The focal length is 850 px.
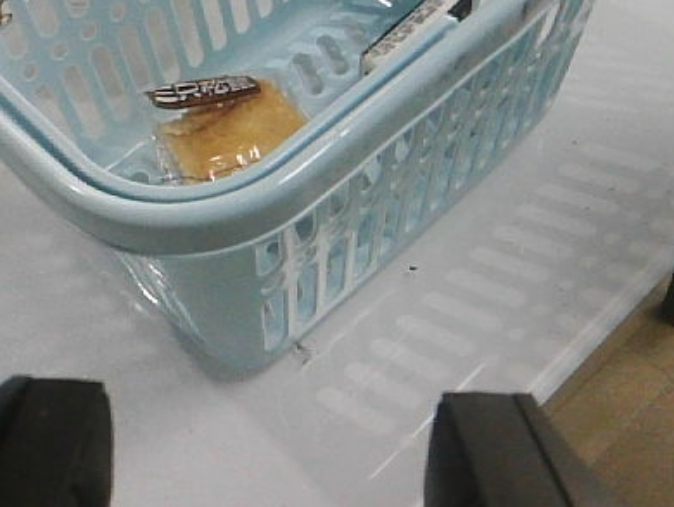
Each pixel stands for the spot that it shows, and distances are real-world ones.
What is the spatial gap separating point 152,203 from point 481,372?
226mm

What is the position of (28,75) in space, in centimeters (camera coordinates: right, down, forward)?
(-15.6, -9.0, 42.0)

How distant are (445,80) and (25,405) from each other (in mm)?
214

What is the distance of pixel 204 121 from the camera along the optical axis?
1.448 feet

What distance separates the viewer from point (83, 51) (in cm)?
43.8

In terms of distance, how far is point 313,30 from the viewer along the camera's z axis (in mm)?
549

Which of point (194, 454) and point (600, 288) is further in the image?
point (600, 288)

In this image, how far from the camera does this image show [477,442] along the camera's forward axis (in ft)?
0.332

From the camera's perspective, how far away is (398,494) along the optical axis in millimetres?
396

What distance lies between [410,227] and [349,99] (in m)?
0.172

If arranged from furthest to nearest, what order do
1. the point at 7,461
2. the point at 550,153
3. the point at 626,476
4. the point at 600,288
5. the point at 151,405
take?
the point at 626,476, the point at 550,153, the point at 600,288, the point at 151,405, the point at 7,461

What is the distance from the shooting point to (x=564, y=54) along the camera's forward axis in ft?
1.436

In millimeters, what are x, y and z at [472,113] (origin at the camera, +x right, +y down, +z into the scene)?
(62, -64, 394)

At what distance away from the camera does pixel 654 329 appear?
132.8cm

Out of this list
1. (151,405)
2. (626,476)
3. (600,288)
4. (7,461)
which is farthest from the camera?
(626,476)

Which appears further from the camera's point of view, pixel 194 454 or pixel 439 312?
pixel 439 312

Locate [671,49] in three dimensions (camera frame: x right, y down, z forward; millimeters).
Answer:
(204, -125, 538)

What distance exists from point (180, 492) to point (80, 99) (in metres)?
0.215

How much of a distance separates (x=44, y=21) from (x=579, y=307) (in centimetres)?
30.5

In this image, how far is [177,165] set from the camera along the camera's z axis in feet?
1.406

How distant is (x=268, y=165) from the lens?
10.35 inches

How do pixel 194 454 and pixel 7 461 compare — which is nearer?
pixel 7 461

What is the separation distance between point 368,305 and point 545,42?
6.10 inches
